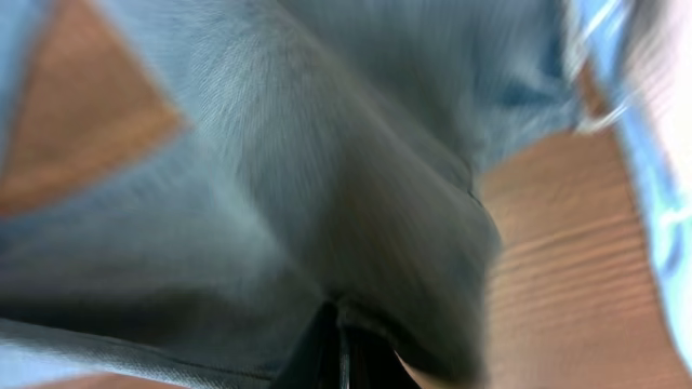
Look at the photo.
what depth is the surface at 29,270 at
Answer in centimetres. 27.6
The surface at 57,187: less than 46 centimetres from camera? yes
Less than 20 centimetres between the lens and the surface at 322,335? yes
